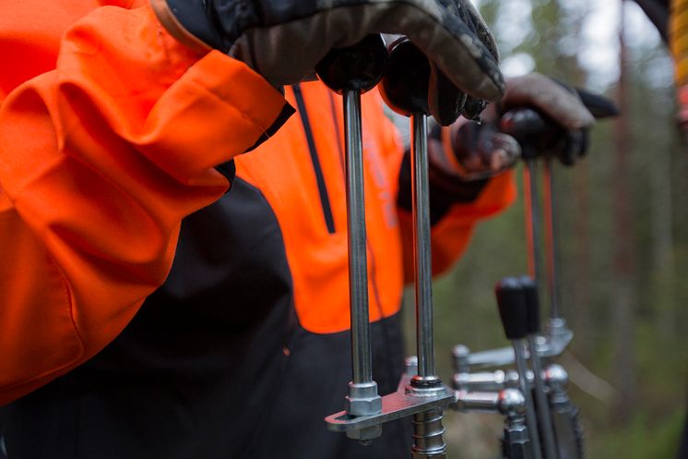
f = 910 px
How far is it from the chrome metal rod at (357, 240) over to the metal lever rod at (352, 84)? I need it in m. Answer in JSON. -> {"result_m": 0.108}
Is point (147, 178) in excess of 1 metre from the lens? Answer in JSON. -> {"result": false}
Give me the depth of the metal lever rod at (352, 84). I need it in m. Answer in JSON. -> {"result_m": 0.631}
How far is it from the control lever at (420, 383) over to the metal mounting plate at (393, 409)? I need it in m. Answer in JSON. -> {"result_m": 0.036}
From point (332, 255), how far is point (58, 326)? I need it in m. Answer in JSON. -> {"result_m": 0.328}
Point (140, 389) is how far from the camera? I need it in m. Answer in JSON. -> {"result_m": 0.802}
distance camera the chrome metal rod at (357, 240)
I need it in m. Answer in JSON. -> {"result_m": 0.621}
